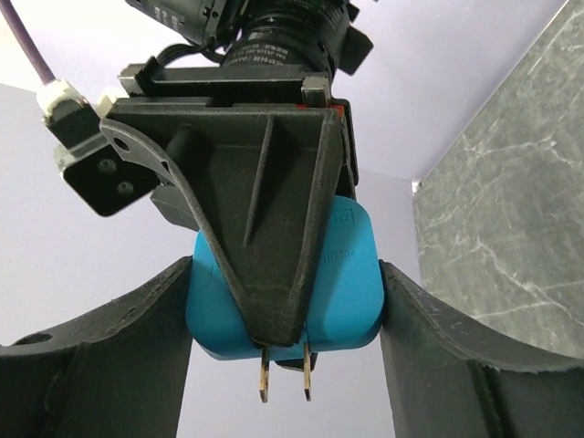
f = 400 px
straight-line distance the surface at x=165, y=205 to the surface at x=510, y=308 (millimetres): 540
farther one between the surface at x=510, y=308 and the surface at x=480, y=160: surface at x=480, y=160
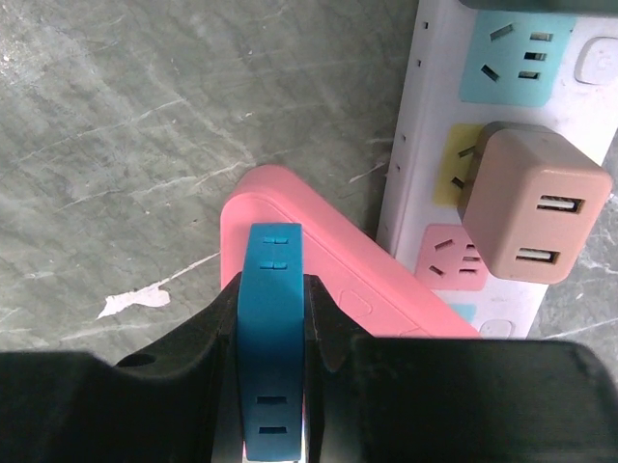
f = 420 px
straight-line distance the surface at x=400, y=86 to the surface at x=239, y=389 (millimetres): 136
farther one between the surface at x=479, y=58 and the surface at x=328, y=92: surface at x=328, y=92
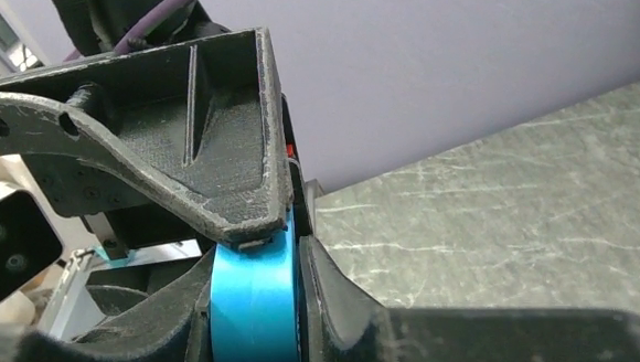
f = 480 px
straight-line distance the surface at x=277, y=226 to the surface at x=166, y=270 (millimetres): 87
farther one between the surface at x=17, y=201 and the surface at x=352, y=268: surface at x=352, y=268
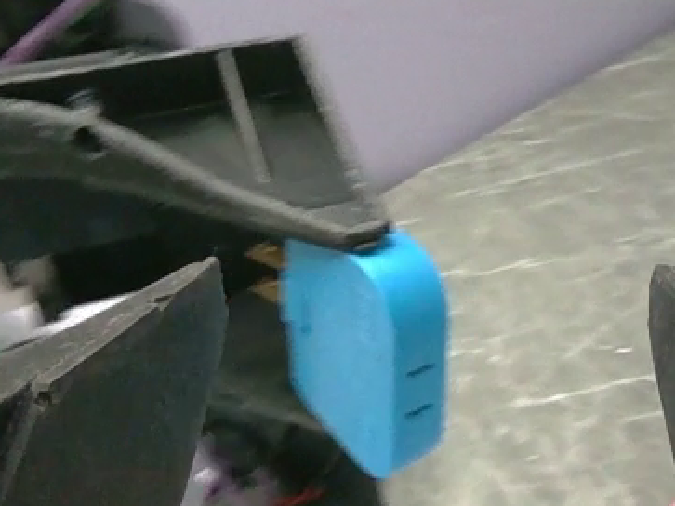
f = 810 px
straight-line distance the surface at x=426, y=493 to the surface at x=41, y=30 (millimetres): 438
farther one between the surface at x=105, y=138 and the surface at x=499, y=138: surface at x=499, y=138
